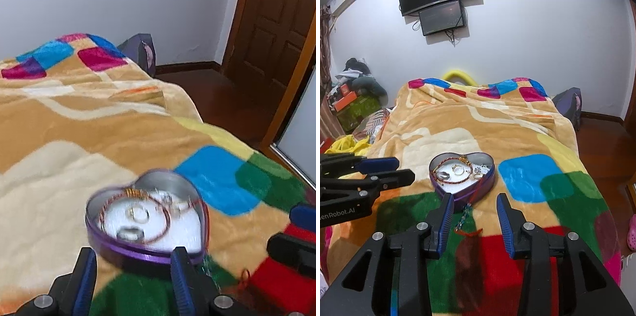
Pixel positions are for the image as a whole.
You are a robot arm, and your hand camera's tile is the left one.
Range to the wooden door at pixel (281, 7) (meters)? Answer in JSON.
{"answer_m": 1.400}

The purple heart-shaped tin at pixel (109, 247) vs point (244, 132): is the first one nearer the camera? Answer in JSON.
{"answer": true}

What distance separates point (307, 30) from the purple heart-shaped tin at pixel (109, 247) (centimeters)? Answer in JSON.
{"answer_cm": 182.0}

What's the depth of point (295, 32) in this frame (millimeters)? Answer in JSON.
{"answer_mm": 1390}

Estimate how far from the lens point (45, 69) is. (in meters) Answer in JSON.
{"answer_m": 0.599}

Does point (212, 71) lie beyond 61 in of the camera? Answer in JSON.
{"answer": true}

